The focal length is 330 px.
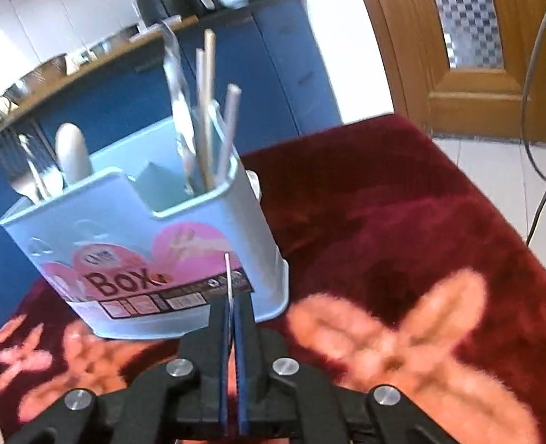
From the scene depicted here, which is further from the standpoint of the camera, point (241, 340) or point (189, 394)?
point (241, 340)

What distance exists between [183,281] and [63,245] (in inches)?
3.52

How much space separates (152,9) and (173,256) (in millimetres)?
1225

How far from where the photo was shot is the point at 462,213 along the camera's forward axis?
0.243m

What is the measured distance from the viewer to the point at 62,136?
0.211 metres

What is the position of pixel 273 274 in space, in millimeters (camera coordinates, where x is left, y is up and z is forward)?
(-1, -36, 226)

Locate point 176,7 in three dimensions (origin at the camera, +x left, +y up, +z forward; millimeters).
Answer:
(328, 797, 985)

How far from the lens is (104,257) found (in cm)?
19.0

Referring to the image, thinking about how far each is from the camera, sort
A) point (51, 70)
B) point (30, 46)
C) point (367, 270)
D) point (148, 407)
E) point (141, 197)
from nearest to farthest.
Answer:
1. point (148, 407)
2. point (141, 197)
3. point (367, 270)
4. point (51, 70)
5. point (30, 46)

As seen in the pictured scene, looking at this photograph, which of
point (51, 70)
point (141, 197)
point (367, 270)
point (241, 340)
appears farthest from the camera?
point (51, 70)

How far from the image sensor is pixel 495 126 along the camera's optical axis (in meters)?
1.164

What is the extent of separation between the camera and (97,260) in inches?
7.56

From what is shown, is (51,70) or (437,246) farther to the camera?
(51,70)

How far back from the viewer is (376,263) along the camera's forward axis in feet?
0.777

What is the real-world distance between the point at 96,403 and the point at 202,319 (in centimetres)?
17.0

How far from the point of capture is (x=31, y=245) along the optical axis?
7.83 inches

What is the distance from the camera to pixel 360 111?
5.125 ft

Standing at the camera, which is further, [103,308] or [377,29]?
[377,29]

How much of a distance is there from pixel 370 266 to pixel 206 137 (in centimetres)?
14.8

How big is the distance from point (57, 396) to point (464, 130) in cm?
161.9

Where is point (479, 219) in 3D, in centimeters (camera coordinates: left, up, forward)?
(-17.1, 0.2, 23.1)

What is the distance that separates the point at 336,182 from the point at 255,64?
922 mm

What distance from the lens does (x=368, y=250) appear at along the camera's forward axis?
0.250m
